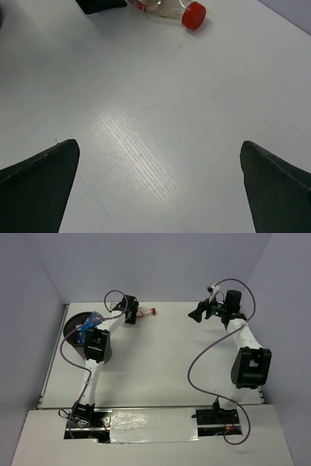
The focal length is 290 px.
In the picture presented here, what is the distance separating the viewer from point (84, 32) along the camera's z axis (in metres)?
0.488

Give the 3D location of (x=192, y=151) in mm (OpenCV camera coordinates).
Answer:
(48, 46, 375)

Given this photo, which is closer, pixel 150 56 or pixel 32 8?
pixel 150 56

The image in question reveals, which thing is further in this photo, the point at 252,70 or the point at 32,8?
the point at 32,8

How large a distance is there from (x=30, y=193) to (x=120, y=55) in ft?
1.229

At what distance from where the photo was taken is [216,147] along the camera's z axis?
1.215 feet

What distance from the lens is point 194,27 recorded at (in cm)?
43.7

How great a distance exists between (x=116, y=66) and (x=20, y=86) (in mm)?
163

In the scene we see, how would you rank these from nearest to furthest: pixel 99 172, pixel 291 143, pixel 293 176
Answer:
pixel 293 176 → pixel 291 143 → pixel 99 172

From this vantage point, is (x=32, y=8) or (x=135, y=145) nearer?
(x=135, y=145)

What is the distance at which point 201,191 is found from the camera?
354 millimetres

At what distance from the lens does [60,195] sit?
5.11 inches

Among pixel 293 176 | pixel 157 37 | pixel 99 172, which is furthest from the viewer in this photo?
pixel 157 37

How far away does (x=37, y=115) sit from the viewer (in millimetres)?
442

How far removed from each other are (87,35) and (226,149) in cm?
29.8

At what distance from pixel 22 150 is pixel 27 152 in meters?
0.011

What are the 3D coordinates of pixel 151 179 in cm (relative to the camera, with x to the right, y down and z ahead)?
(-0.5, 8.1, 37.1)

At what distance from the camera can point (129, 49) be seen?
458 mm

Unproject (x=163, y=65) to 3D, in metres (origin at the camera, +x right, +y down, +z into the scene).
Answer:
(0.013, -0.078, 0.434)

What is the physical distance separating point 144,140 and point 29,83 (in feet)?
0.727

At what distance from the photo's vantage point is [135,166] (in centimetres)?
38.2

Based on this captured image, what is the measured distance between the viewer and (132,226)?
0.353m

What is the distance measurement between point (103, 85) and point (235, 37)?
21.6cm
